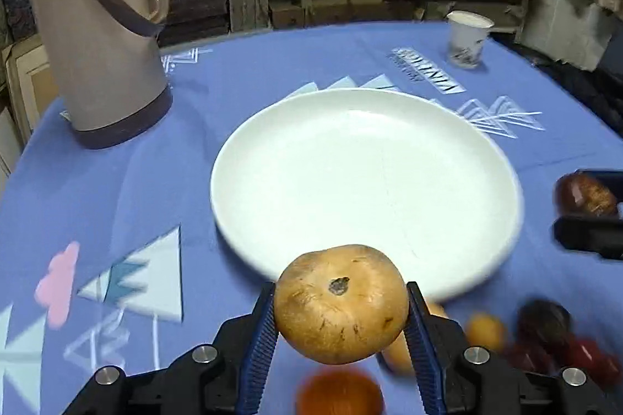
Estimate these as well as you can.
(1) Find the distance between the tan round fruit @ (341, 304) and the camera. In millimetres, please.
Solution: Relative to the camera, the tan round fruit @ (341, 304) sits at a depth of 96 millimetres.
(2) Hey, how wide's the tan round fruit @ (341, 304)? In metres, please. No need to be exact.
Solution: A gripper closing on the tan round fruit @ (341, 304) needs an opening of about 0.04 metres.
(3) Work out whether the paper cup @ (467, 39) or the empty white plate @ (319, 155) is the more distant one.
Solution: Seen from the camera, of the paper cup @ (467, 39) and the empty white plate @ (319, 155) the further one is the paper cup.
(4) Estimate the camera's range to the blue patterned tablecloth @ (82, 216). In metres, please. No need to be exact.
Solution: The blue patterned tablecloth @ (82, 216) has a depth from the camera of 0.27 metres.
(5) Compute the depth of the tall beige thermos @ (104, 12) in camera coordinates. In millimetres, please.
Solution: From the lens, the tall beige thermos @ (104, 12) is about 253 millimetres away.
